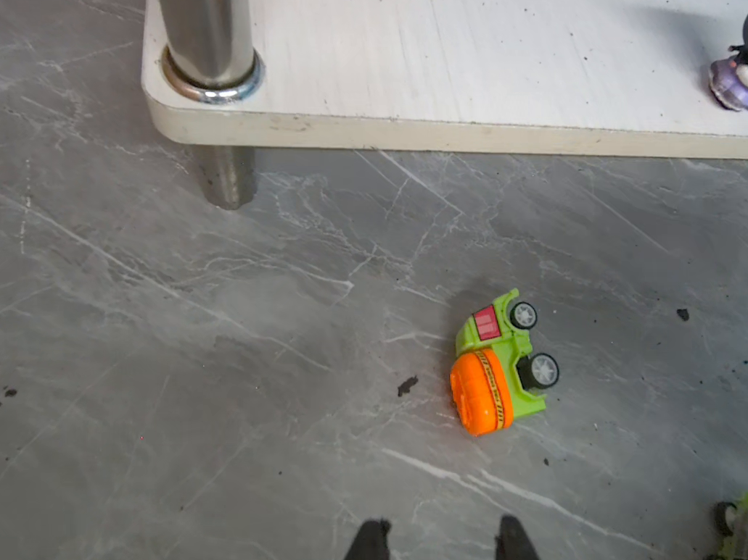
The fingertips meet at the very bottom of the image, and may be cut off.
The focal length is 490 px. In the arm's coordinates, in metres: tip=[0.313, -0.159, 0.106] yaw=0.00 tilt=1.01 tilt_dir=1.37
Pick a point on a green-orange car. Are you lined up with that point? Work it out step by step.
Green-orange car: pixel (497, 365)
Spot straight below the gripper: (357, 556)
Offset right in the picture ≈ 0.045 m
Offset up in the picture ≈ 0.060 m
Picture right, in the arm's axes = (cos(yaw), sin(yaw)) = (cos(0.00), sin(0.00)) = (1.000, 0.000)
Picture up, in the arm's axes = (-sin(yaw), cos(yaw)) = (0.000, 1.000)
Move = offset right × picture right + offset up × picture up = 0.045 × (1.000, 0.000) + 0.060 × (0.000, 1.000) = (0.045, 0.060) m
New position = tip + move = (0.313, -0.159) + (0.045, 0.060) = (0.358, -0.099) m
Length of the move = √(0.045² + 0.060²) = 0.075 m
Lined up (within 0.02 m)? 0.075 ≥ 0.02, so no
